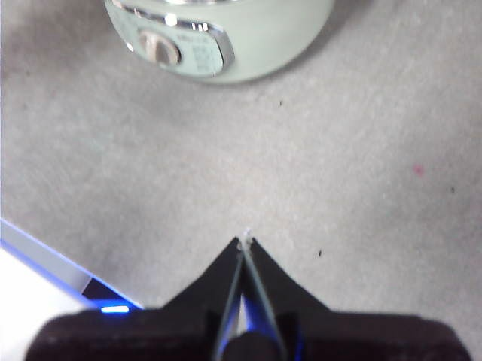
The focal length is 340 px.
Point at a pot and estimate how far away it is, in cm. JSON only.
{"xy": [263, 37], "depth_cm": 30.3}
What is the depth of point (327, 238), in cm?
34.2
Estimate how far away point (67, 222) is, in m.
0.361
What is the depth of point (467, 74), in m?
0.370
